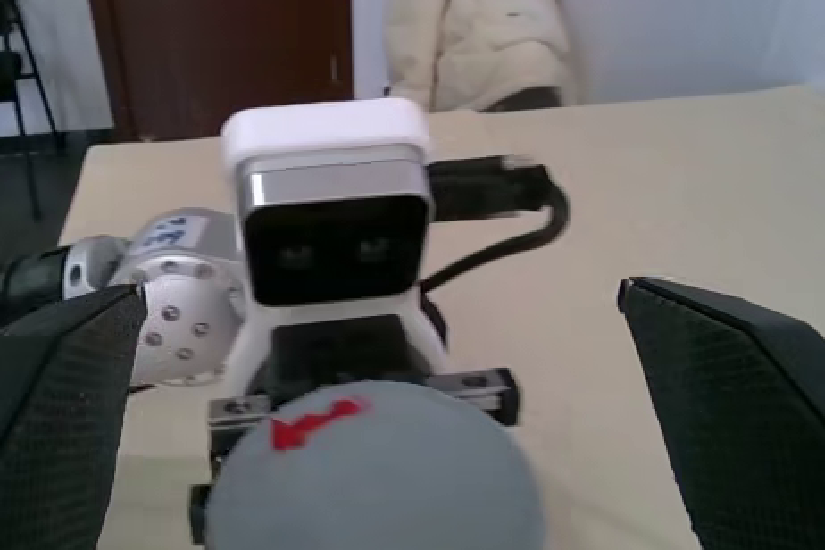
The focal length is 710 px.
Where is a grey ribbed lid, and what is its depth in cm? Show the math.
Location: (375, 549)
Opposite edges: (208, 530), (543, 530)
Apparent size = 543 - 208 = 335 px
Actual size ≈ 4.6 cm
Depth = focal length * actual size / apparent size = 710 * 4.6 / 335 = 9.7 cm
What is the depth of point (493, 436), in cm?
10.5
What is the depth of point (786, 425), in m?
0.068
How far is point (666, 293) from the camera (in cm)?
9.2
